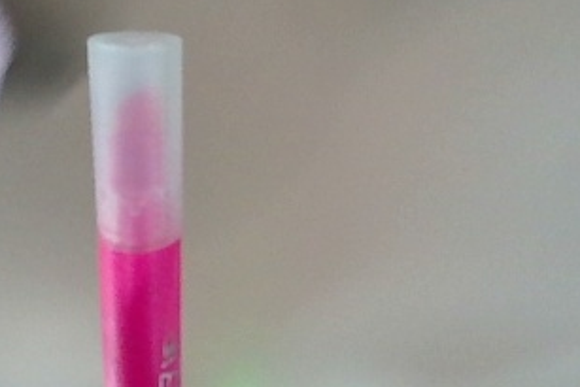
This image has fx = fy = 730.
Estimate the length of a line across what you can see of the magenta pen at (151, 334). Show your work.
True size ≈ 1.4 cm
Opposite edges: (102, 334), (180, 334)
Size in pixels = 180 - 102 = 78 px
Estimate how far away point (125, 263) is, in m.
0.12
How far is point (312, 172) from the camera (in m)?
0.35
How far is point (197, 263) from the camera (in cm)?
42.8
